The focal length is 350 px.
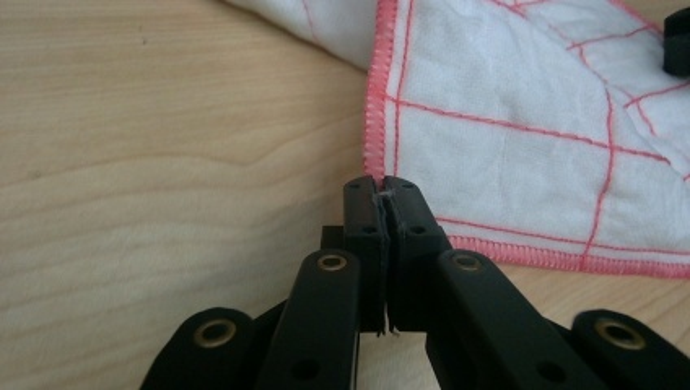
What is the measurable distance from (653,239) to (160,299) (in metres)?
0.190

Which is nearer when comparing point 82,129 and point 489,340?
point 489,340

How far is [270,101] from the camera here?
0.482ft

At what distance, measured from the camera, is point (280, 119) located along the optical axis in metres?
0.143

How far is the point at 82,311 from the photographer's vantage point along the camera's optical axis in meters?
0.099

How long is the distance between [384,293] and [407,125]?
0.077 meters

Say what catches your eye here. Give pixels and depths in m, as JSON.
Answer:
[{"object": "cloth", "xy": [521, 122], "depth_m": 0.161}]

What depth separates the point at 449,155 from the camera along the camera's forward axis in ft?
0.456

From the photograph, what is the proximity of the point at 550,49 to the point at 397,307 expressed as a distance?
0.184 metres

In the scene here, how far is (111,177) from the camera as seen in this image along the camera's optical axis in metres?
0.119

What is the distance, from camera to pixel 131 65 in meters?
0.142

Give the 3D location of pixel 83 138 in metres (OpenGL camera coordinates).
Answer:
(-0.092, 0.020, -0.124)

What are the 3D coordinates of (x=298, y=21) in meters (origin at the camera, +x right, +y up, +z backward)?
(-0.021, 0.079, -0.161)

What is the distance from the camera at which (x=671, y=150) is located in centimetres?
17.7

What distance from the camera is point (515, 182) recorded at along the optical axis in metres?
0.142

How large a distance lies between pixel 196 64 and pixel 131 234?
0.078 metres

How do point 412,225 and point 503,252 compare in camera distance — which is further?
point 503,252
